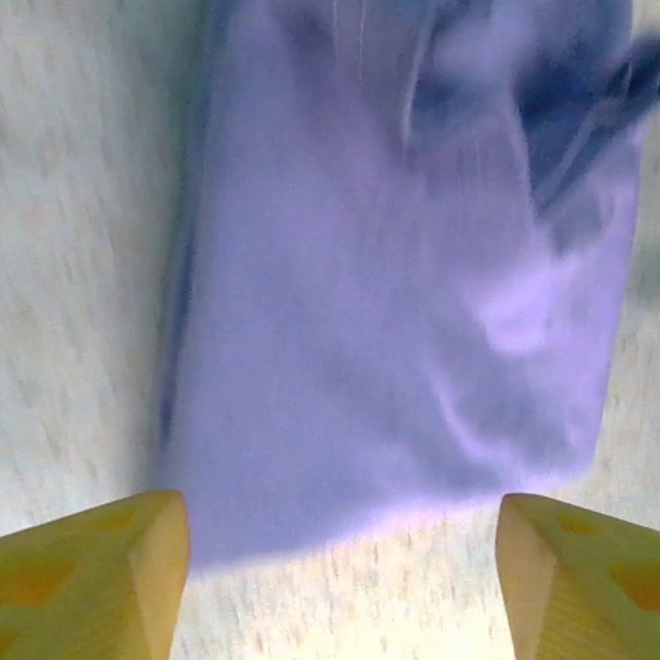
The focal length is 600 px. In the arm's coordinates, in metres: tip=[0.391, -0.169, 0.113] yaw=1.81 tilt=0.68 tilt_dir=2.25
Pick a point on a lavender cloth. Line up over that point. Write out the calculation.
Lavender cloth: at (416, 153)
Going straight down, the gripper lands at: (137, 367)
Error right in the image ~ 0.090 m
Error up in the image ~ 0.062 m
Image right, in the arm's axes = (cos(yaw), sin(yaw)) = (cos(1.81), sin(1.81)) = (-0.237, 0.972)
Image up, in the arm's axes = (-sin(yaw), cos(yaw)) = (-0.972, -0.237)
Move = error right * image right + error up * image up = 0.090 * (-0.237, 0.972) + 0.062 * (-0.972, -0.237) = (-0.082, 0.073) m
Target = tip + move = (0.391, -0.169) + (-0.082, 0.073) = (0.309, -0.096) m
Length of the move = sqrt((-0.082)**2 + 0.073**2) = 0.110 m
Lined up before the move (within 0.02 m)? 0.110 >= 0.02, so no
